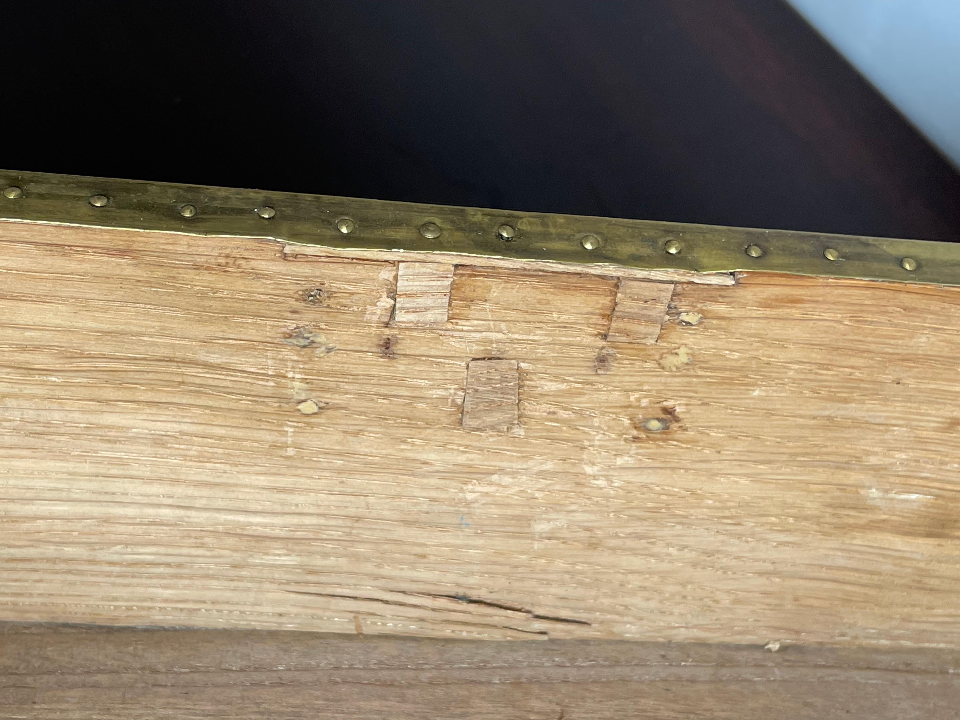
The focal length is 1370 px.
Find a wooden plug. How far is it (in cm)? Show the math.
Location: (492, 395)
Edges: (487, 429), (496, 360)
Size in pixels = √((496 - 487)² + (429 - 360)²) = 70 px
True size ≈ 1.7 cm
Distance from the camera = focal length · true size / size in pixels = 1370 · 1.7 / 70 = 33.3 cm
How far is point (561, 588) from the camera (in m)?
0.373
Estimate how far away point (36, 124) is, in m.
0.318
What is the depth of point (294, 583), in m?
0.370
